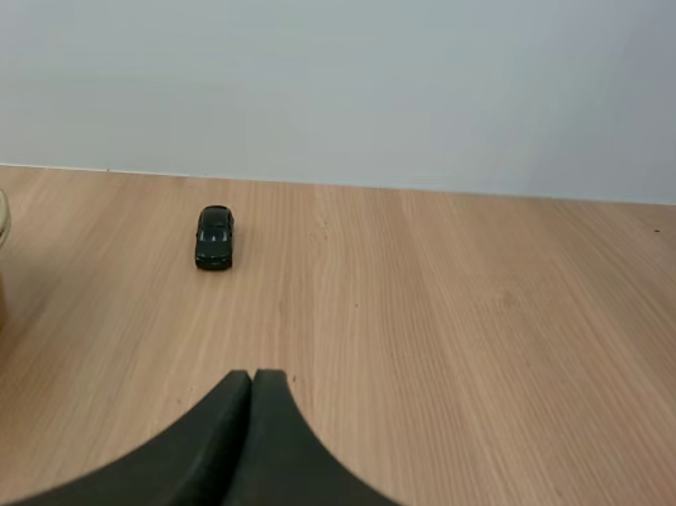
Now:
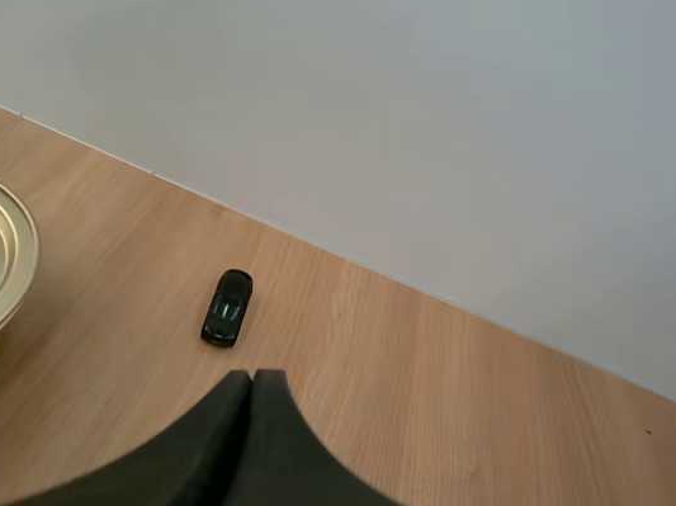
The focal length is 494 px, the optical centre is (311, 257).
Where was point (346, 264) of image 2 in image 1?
[317, 187]
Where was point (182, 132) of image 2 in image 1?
[120, 114]
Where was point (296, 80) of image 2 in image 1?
[204, 15]
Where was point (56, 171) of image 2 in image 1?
[14, 191]
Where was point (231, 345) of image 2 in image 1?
[229, 266]
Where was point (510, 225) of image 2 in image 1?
[447, 81]
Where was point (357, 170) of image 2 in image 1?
[290, 85]
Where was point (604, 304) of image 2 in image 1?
[563, 129]
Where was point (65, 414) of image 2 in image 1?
[82, 355]
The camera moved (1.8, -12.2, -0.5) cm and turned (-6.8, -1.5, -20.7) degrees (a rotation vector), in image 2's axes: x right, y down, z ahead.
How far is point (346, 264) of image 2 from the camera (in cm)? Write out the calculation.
Same point in image 1: (317, 187)
Lens distortion: small
With the camera's turn undone = (317, 187) rotated by (6.8, 1.5, 20.7) degrees = (366, 136)
Shift in y = 136 - 264 = -128 px
Pixels from centre = 136 - 257 = -121 px
Depth = (focal length * move down - pixels from centre * move ahead) / shift = (494 * (-12.2) - (-121) * (-0.5)) / (-128) = (-6026.8 - 60.5) / (-128) = -6087.3 / (-128) = 47.6 cm
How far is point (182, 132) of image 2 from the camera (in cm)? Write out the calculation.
Same point in image 1: (120, 114)
Lens distortion: small
With the camera's turn undone = (120, 114) rotated by (6.8, 1.5, 20.7) degrees = (201, -9)
Shift in y = -9 - 132 = -141 px
Pixels from centre = -9 - 257 = -266 px
Depth = (focal length * move down - pixels from centre * move ahead) / shift = (494 * (-12.2) - (-266) * (-0.5)) / (-141) = (-6026.8 - 133) / (-141) = -6159.8 / (-141) = 43.7 cm
